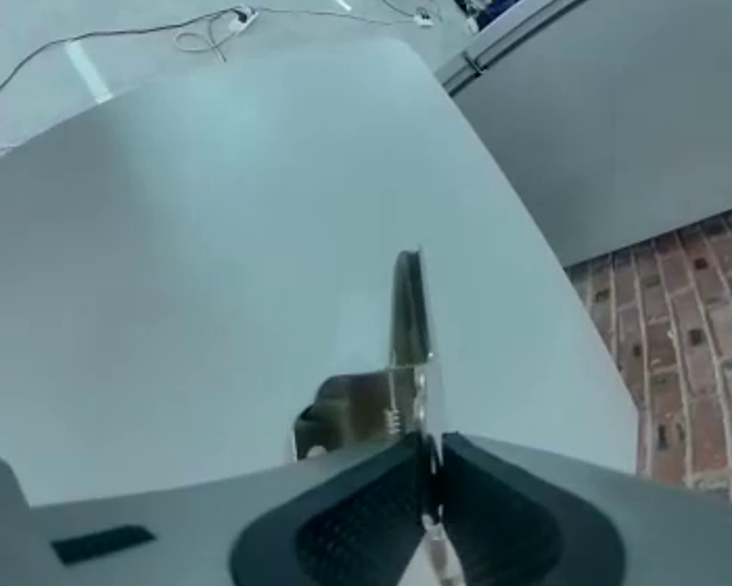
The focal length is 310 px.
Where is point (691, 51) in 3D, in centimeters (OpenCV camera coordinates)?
(49.0, -39.0, 24.9)

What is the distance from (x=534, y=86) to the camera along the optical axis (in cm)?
44.9

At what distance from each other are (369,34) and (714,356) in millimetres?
2093

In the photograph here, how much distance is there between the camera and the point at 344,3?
1.48 m

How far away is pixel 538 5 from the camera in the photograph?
34.3cm

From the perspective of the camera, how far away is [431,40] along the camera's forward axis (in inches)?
76.80

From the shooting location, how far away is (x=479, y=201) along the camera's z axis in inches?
9.82

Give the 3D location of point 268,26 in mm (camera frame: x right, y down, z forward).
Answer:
(-483, -1152, 1142)

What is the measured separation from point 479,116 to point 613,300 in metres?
0.50

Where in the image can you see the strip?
(406, 329)

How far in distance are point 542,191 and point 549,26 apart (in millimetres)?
325

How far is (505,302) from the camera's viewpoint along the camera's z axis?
0.757 feet

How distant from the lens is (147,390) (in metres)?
0.10

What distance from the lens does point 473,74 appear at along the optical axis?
1.620 feet

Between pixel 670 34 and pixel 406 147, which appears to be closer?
pixel 406 147

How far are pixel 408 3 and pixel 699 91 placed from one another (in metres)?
2.55

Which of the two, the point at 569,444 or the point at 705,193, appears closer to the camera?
the point at 569,444

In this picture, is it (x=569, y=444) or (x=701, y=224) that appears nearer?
(x=569, y=444)
